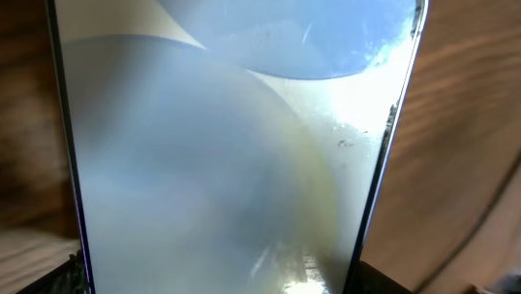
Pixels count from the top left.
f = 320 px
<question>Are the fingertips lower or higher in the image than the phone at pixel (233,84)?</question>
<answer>lower</answer>
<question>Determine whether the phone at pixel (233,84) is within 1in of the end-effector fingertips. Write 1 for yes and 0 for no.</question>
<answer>0</answer>
